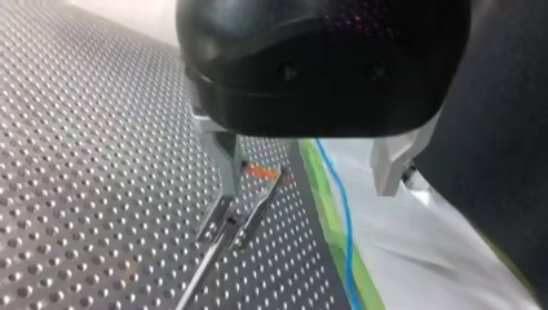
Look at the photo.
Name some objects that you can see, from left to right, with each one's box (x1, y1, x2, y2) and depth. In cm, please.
- metal hand tool: [176, 167, 287, 310], 23.4 cm
- white plastic sheet: [322, 140, 540, 310], 59.0 cm

